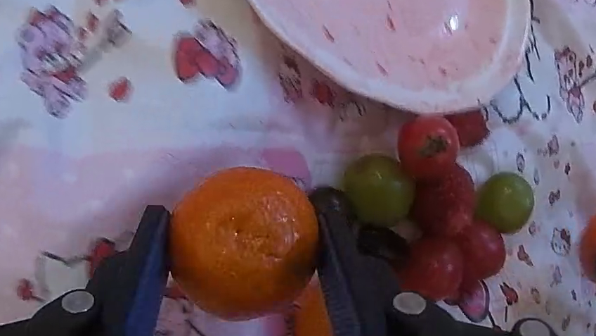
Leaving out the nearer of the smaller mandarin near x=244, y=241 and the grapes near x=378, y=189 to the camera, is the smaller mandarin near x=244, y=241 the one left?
no
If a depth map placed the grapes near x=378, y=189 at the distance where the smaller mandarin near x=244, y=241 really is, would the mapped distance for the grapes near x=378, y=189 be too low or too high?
too low
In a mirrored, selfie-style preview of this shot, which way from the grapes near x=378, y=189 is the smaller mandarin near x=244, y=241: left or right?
right
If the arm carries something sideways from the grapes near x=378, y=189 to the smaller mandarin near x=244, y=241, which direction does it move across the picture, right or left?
left
